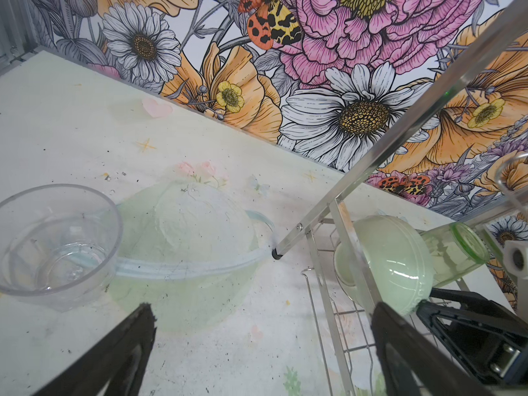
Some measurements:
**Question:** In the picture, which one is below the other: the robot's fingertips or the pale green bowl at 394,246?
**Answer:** the robot's fingertips

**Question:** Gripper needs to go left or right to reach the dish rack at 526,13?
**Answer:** right

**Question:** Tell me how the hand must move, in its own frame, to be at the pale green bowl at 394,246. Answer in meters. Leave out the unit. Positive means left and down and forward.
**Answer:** [-0.148, 0.075, 0.132]

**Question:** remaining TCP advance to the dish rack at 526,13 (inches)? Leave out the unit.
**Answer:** 3.9

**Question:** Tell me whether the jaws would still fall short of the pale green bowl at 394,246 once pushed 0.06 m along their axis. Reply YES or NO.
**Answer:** YES

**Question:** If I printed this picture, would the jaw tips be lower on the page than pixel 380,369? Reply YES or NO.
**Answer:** NO

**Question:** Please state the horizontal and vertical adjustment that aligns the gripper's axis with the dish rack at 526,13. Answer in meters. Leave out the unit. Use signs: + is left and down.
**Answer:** [-0.158, -0.117]

